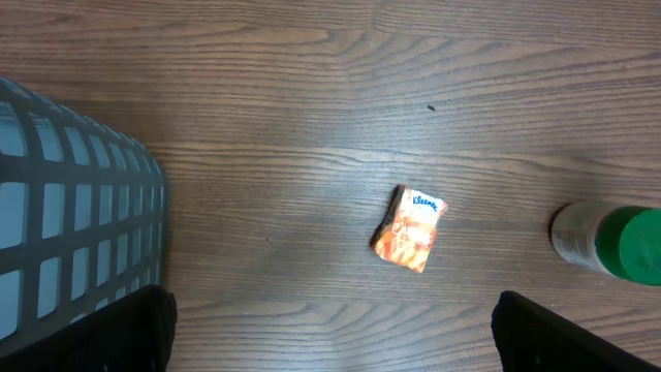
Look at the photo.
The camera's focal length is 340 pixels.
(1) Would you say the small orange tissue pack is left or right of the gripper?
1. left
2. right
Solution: 2
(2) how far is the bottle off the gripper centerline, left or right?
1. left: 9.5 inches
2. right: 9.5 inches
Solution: 2
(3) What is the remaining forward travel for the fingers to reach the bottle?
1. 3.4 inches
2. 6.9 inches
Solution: 2
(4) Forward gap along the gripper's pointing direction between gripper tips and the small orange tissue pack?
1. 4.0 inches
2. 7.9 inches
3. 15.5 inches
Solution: 2
